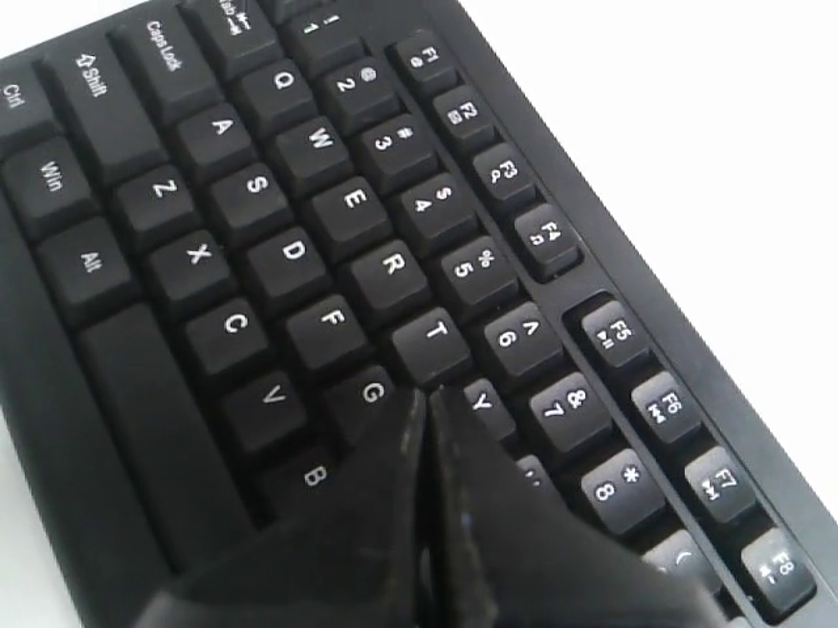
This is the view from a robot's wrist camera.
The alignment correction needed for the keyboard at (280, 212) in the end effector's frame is 3 cm to the left and 4 cm up.
